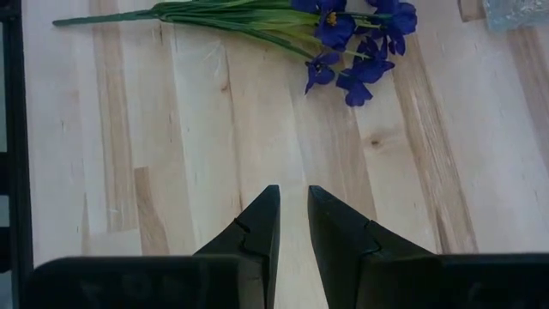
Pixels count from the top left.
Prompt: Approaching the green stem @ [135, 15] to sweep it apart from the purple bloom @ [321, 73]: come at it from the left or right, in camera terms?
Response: right

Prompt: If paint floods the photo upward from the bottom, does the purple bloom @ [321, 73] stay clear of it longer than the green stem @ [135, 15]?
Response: no

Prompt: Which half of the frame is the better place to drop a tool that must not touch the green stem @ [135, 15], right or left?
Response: right

